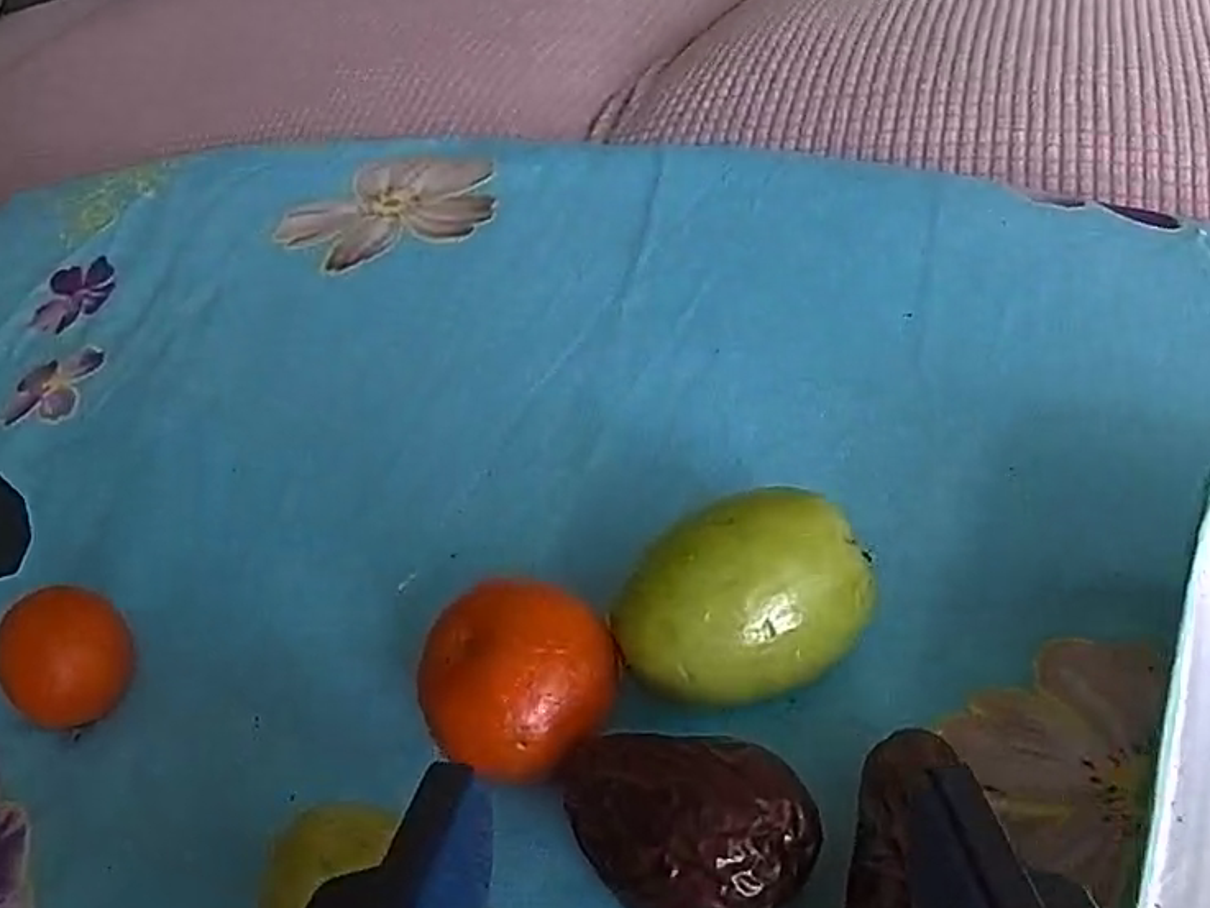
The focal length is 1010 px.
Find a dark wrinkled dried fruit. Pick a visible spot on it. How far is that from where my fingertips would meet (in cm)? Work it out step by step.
Where the fingertips would meet: pixel (698, 806), depth ≈ 12.9 cm
Dark wrinkled dried fruit: pixel (698, 833), depth ≈ 15.2 cm
Ahead = object depth − fingertip depth = 15.2 − 12.9 = 2.3 cm
Right of the fingertips ≈ 0.0 cm
Down from the fingertips ≈ 1.1 cm
Distance = √(ahead² + right² + down²) = √(2.3² + 0.0² + 1.1²) = 2.5 cm
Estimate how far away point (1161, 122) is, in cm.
34.3
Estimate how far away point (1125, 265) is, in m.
0.274
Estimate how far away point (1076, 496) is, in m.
0.220
